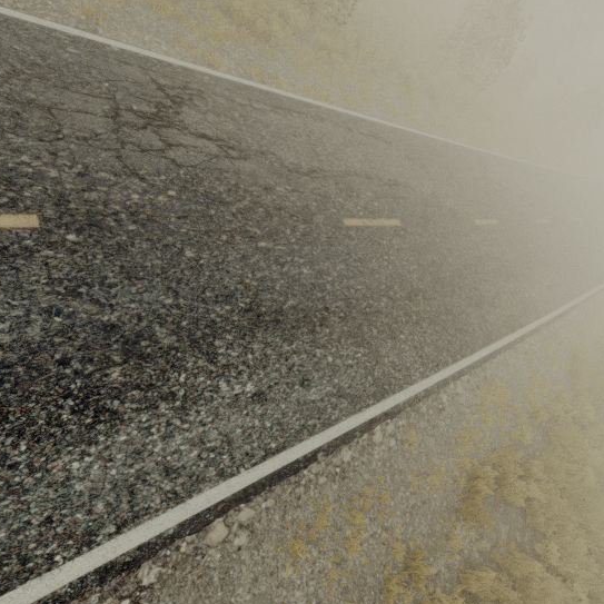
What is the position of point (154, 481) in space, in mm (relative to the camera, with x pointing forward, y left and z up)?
(3764, 1593, -1932)

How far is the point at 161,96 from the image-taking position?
6.22 m

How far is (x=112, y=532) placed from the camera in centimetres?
341

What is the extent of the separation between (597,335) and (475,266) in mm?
8562

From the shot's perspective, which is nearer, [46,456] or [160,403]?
[46,456]

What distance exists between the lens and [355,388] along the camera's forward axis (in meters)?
5.86

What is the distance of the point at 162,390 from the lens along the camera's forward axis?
4164mm

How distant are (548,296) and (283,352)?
454 inches

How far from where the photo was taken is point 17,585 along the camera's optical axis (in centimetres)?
293

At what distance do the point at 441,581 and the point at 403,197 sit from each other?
8.15 meters

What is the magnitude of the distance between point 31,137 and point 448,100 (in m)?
16.7

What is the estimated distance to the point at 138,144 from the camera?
5.46 m

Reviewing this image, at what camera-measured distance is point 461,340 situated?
8218 millimetres

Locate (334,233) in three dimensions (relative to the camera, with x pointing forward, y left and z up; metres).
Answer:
(7.14, -0.64, 1.36)

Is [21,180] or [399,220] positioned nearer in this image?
[21,180]

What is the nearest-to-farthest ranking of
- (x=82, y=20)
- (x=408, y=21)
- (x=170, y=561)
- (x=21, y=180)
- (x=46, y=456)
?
(x=46, y=456) < (x=170, y=561) < (x=21, y=180) < (x=82, y=20) < (x=408, y=21)

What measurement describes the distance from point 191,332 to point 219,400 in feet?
3.16

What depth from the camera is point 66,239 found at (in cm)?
426

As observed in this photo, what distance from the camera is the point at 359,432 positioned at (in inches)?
223

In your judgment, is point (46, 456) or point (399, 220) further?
point (399, 220)

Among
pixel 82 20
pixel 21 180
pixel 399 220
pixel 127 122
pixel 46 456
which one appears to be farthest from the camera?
pixel 399 220

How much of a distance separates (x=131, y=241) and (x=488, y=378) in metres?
8.21

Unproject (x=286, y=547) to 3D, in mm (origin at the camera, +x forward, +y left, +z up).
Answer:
(4375, 197, -3109)
